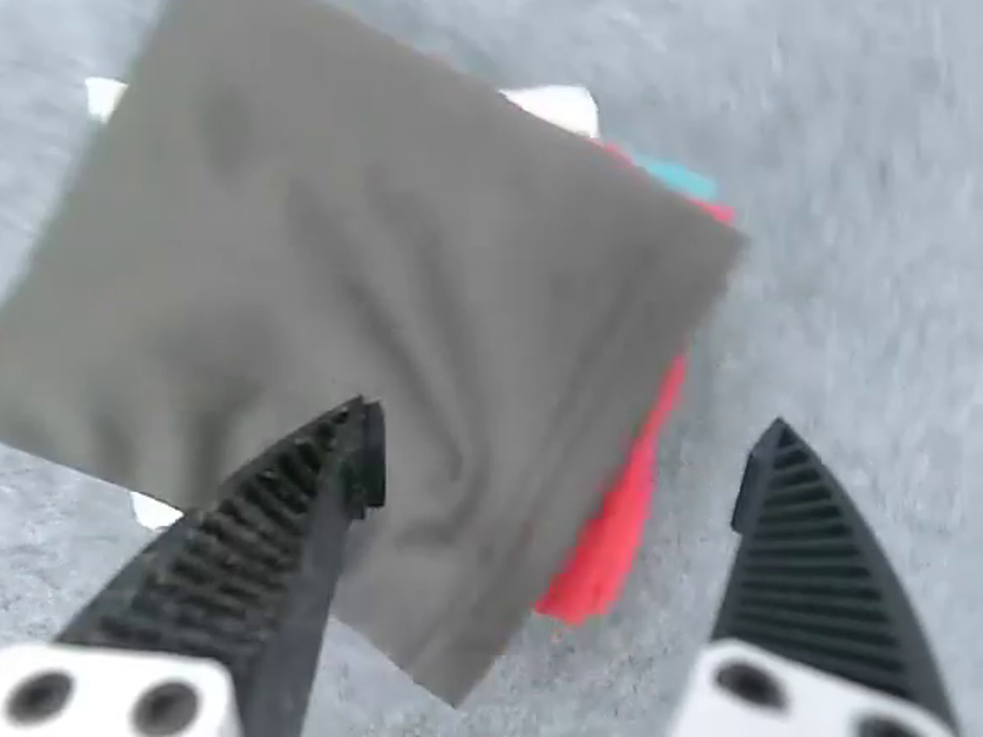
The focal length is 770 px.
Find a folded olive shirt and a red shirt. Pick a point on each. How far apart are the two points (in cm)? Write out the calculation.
Folded olive shirt: pixel (340, 278), depth ≈ 21.6 cm
Red shirt: pixel (619, 535), depth ≈ 22.5 cm
Difference in the image plane ≈ 10.9 cm
Depth difference = 22.5 − 21.6 = 0.9 cm
Straight-line distance = √(difference in the image plane² + depth difference²) = √(10.9² + 0.9²) = 10.9 cm
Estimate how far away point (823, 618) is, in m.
0.09
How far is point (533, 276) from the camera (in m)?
0.21
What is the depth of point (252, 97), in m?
0.22
